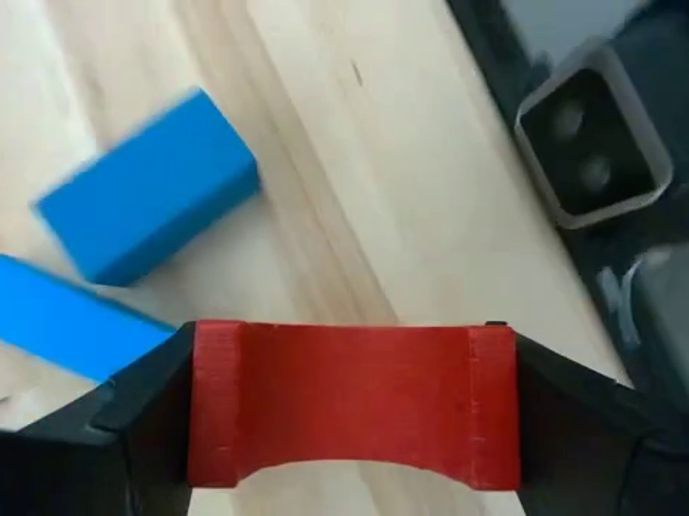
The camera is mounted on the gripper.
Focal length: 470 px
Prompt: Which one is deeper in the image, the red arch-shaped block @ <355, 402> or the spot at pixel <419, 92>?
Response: the spot at pixel <419, 92>

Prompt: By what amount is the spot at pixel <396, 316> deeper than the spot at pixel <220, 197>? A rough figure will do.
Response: 23 millimeters

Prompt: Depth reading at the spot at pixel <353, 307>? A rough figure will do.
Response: 162 millimeters

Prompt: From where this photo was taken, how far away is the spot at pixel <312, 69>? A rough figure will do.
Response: 170 millimeters

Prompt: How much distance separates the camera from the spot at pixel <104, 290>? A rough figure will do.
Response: 151 millimeters

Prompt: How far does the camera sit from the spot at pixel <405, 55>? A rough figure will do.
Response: 175 millimeters

